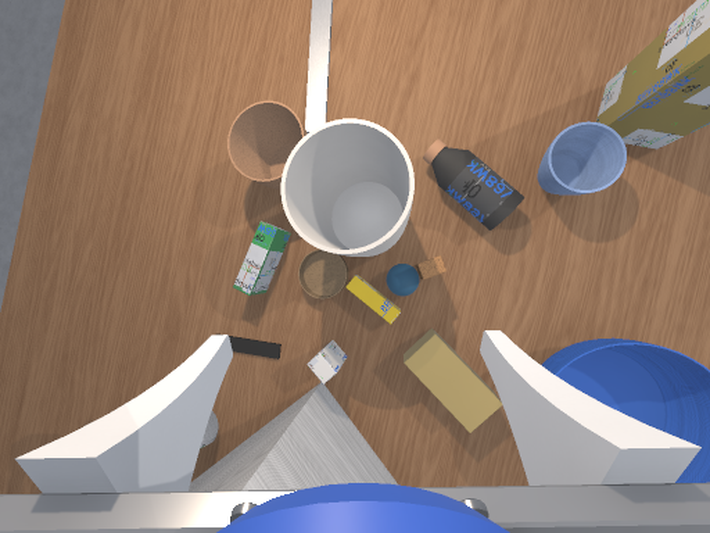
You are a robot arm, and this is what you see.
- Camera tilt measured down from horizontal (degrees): 81°
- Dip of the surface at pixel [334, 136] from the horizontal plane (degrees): 90°
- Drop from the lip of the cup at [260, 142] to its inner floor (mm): 88 millimeters
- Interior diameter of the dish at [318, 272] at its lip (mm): 65 millimeters
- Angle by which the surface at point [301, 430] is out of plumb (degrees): 0°
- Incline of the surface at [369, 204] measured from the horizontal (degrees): 0°
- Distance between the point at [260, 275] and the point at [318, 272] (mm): 79 millimeters
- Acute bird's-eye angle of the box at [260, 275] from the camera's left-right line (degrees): 66°
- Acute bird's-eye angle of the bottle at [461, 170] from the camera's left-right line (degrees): 43°
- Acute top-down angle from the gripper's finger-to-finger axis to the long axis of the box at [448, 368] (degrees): 47°
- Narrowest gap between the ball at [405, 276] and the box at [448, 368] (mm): 54 millimeters
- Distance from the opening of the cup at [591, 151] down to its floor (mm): 60 millimeters
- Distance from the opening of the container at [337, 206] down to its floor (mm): 162 millimeters
